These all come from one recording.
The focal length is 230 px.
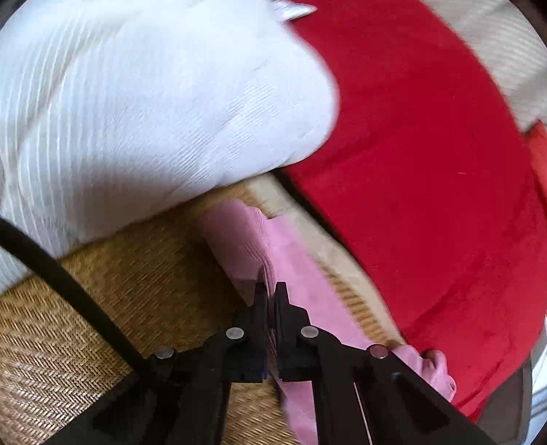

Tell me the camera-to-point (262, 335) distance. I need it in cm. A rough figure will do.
Around 8 cm.

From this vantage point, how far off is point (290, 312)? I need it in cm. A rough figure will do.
Around 10 cm.

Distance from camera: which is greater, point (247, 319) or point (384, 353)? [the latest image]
Point (247, 319).

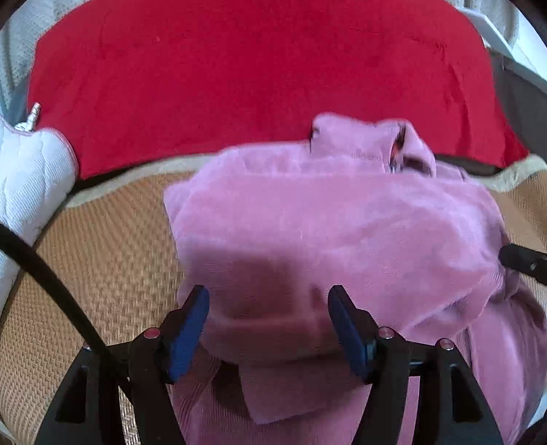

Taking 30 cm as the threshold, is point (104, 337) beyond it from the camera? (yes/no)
No.

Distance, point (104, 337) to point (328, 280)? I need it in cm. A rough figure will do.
Around 19 cm.

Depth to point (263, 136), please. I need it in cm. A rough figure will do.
Around 34 cm.

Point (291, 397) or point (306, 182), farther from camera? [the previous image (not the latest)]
Point (306, 182).

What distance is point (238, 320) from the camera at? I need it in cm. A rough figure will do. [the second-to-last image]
Around 9 cm.

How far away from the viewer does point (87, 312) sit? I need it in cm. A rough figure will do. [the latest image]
Around 14 cm.

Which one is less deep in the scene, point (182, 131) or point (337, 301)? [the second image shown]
Point (337, 301).

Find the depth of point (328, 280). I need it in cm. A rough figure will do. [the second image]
Around 14 cm.

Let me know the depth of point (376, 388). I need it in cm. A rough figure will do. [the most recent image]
Around 5 cm.

